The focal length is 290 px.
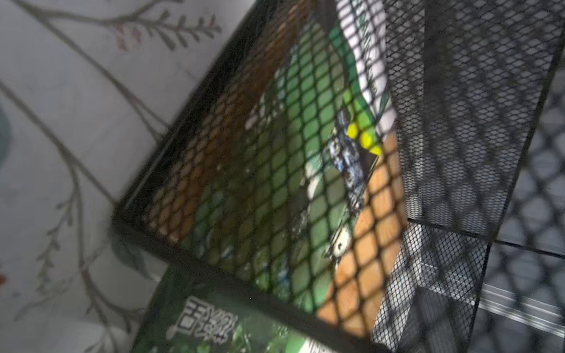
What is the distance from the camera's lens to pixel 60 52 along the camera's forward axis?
2.50 inches

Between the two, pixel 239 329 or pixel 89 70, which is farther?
pixel 239 329

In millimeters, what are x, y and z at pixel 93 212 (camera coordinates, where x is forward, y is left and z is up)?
(73, 49, -9)

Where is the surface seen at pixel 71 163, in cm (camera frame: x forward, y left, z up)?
(6.8, 5.1, 0.3)

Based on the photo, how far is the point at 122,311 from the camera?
84 millimetres

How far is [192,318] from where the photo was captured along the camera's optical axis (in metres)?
0.082

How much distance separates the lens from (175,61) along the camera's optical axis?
0.284ft

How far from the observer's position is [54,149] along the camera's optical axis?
65 mm

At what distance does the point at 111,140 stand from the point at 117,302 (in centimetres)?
4.4

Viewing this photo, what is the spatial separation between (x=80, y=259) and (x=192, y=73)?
0.059 m

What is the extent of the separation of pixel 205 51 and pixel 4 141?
2.29 inches

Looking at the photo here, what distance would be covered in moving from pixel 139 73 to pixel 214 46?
2.9cm

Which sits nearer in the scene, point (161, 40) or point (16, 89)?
point (16, 89)

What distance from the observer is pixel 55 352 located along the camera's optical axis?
7.0 centimetres

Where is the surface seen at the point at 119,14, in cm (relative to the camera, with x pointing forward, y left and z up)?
(7.2, 4.0, 3.7)

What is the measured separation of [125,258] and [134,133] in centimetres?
3.4

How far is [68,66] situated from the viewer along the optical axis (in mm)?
65

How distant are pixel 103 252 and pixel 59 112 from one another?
0.116ft

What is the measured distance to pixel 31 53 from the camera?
0.059m

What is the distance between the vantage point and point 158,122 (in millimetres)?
85
